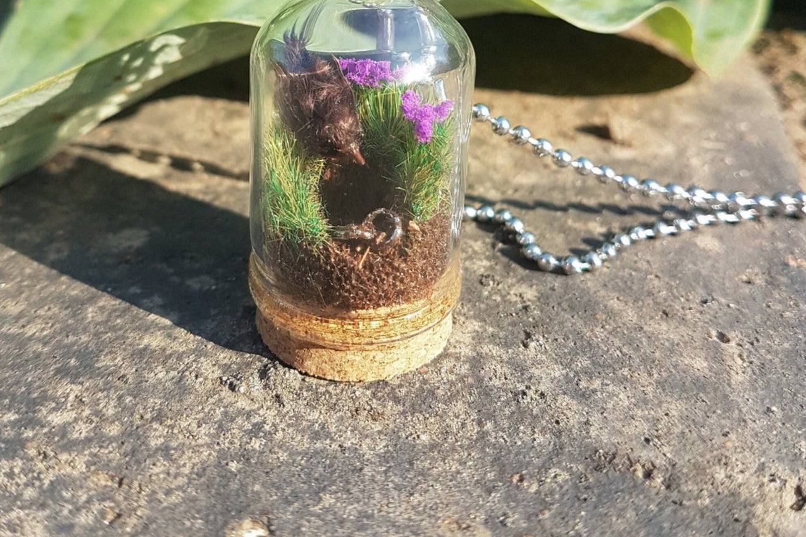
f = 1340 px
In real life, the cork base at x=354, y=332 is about 2.1 cm long.
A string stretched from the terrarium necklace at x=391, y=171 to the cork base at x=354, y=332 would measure 1.8 cm.
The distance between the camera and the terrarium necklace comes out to 14.7 cm.
